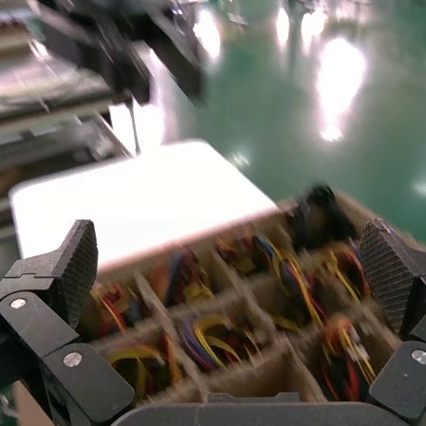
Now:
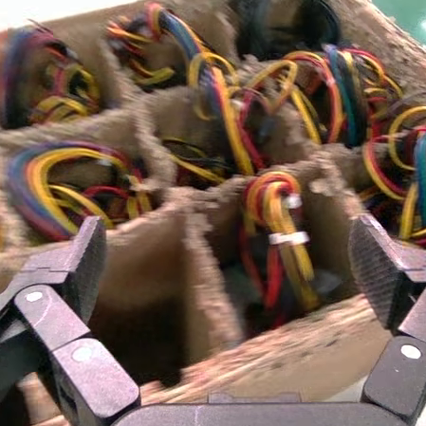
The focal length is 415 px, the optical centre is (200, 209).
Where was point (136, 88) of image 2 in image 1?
[240, 280]
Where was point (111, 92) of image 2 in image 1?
[225, 283]
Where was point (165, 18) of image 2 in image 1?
[252, 235]
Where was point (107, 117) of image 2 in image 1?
[229, 298]
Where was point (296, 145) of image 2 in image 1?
[346, 305]
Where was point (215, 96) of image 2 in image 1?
[293, 278]
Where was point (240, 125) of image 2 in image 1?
[310, 296]
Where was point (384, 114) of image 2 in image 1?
hidden
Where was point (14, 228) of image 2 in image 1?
[193, 368]
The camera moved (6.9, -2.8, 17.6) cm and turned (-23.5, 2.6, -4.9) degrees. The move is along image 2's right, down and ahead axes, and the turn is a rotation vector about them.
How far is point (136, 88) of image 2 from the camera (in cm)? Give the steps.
Same point in image 1: (240, 280)
Lens distortion: small
Without the rotation = (240, 280) rotated by (23.5, -2.6, 4.9) degrees = (222, 110)
Disparity in x = 222 - 136 = 86 px
Pixels from centre = 222 - 200 = 22 px
Depth = (focal length * move right - pixels from centre * move ahead) / disparity = (415 * 6.9 - 22 * 17.6) / 86 = (2863.5 - 387.2) / 86 = 2476.3 / 86 = 28.8 cm
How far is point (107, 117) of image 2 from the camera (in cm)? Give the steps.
Same point in image 1: (229, 298)
Lens distortion: small
Without the rotation = (229, 298) rotated by (23.5, -2.6, 4.9) degrees = (210, 127)
Disparity in x = 210 - 107 = 103 px
Pixels from centre = 210 - 200 = 10 px
Depth = (focal length * move right - pixels from centre * move ahead) / disparity = (415 * 6.9 - 10 * 17.6) / 103 = (2863.5 - 176) / 103 = 2687.5 / 103 = 26.1 cm
